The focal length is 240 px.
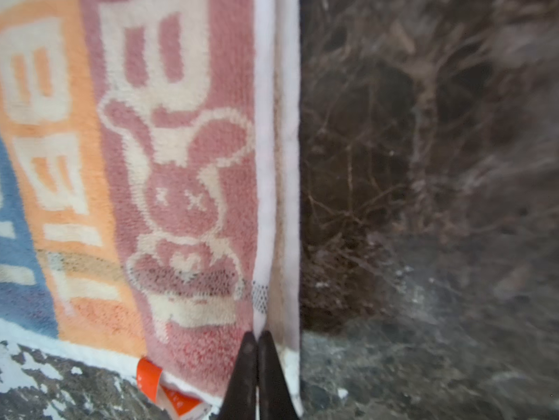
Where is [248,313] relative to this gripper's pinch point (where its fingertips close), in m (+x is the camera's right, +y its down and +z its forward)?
(-0.003, -0.010, 0.004)

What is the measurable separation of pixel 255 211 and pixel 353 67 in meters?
0.053

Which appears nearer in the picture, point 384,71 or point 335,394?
point 384,71

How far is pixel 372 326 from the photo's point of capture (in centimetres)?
9.6

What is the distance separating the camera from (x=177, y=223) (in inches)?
3.60

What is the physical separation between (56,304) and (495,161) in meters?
0.201

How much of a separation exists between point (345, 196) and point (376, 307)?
1.66 inches

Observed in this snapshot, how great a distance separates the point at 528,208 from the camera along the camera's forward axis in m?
0.076

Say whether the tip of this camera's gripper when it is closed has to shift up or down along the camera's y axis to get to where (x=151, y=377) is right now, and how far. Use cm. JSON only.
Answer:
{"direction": "down", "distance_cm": 2.9}

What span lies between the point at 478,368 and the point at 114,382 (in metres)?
0.193

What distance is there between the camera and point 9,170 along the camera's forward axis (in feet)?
0.318

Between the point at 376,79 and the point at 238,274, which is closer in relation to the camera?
the point at 376,79

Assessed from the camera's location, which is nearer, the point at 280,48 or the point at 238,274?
the point at 280,48

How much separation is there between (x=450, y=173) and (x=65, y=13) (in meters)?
0.137

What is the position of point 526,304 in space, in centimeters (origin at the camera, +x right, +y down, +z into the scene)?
(7.8, 2.8, 8.3)

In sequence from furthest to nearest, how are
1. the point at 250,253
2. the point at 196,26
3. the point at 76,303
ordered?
the point at 76,303, the point at 250,253, the point at 196,26

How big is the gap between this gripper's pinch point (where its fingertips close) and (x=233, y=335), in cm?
1.3

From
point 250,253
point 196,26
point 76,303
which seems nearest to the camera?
point 196,26

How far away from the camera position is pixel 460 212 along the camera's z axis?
8.0cm

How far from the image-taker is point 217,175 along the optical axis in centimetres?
8.5

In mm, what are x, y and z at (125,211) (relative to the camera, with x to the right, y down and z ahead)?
(-65, 1, 93)

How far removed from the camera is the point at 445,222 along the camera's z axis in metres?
0.081

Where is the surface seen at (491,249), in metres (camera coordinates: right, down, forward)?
(0.066, 0.011, 0.081)

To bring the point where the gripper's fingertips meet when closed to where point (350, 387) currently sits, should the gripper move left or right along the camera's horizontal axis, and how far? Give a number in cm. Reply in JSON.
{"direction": "right", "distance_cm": 4.1}

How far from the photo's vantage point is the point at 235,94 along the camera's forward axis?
77mm

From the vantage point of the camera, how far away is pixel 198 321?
0.103 meters

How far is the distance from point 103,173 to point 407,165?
112 millimetres
